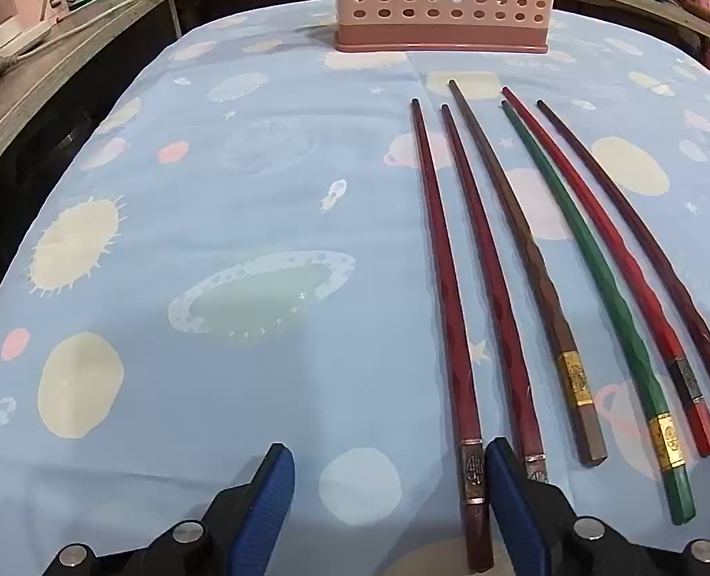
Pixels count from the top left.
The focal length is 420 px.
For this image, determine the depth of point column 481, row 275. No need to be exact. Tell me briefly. About 16 centimeters from the camera.
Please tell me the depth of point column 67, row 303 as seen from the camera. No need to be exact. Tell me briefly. Point column 67, row 303 sits about 16 centimeters away.
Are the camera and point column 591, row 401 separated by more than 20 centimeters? No
